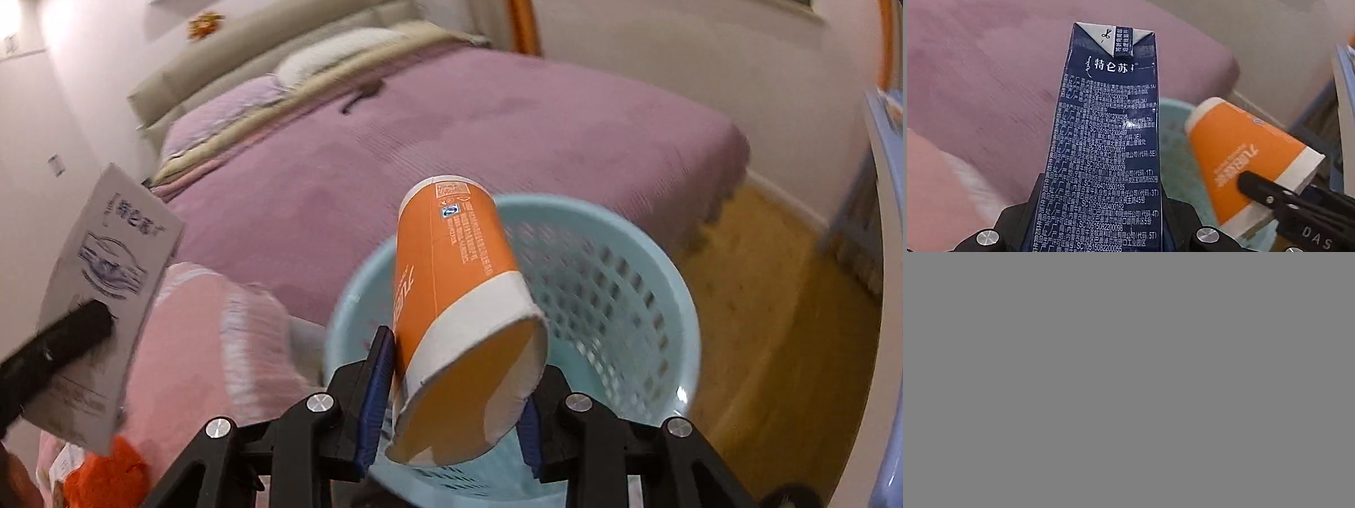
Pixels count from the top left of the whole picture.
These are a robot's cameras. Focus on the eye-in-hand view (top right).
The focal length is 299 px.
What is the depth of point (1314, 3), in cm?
127.8
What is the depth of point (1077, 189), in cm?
9.5
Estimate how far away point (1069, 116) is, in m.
0.11
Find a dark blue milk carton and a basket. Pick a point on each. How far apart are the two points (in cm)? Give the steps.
Dark blue milk carton: at (1104, 174), depth ≈ 9.8 cm
Basket: at (1177, 116), depth ≈ 42.3 cm
Offset across the image ≈ 11.1 cm
Depth offset = 42.3 - 9.8 = 32.5 cm
Straight-line distance = √(offset across the image² + depth offset²) = √(11.1² + 32.5²) = 34.3 cm
